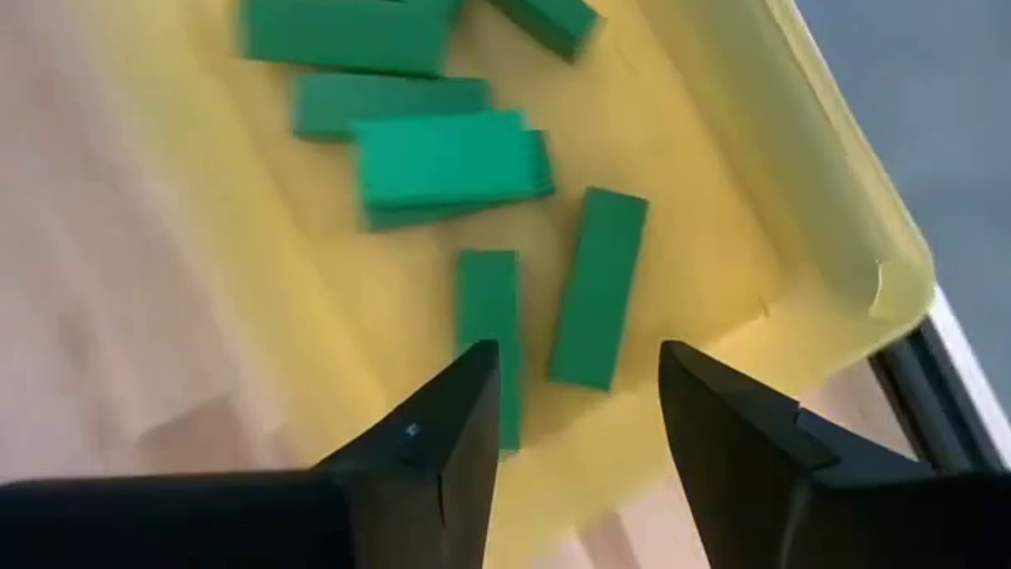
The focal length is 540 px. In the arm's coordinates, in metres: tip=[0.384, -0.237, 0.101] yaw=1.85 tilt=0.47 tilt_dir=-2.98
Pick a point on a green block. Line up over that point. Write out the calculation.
Green block: at (589, 336)
Going straight down, the gripper lands at: (557, 346)
Offset right in the image ≈ 0.012 m
Offset up in the image ≈ 0.003 m
Image right, in the arm's axes = (cos(yaw), sin(yaw)) = (cos(1.85), sin(1.85)) = (-0.276, 0.961)
Image up, in the arm's axes = (-sin(yaw), cos(yaw)) = (-0.961, -0.276)
Move = offset right × image right + offset up × image up = 0.012 × (-0.276, 0.961) + 0.003 × (-0.961, -0.276) = (-0.006, 0.011) m
Target = tip + move = (0.384, -0.237) + (-0.006, 0.011) = (0.378, -0.226) m
Length of the move = √((-0.006)² + 0.011²) = 0.013 m
Lined up before the move (within 0.02 m)? 0.013 < 0.02, so yes
